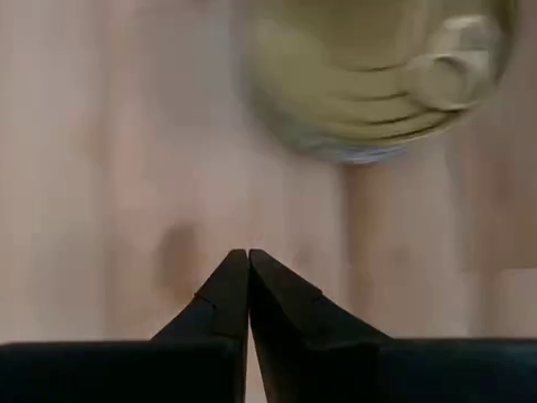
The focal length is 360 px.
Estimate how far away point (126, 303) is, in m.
0.143
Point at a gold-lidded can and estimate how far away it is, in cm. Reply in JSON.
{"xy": [370, 71], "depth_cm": 14.1}
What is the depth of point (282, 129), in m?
0.144
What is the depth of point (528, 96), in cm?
13.9
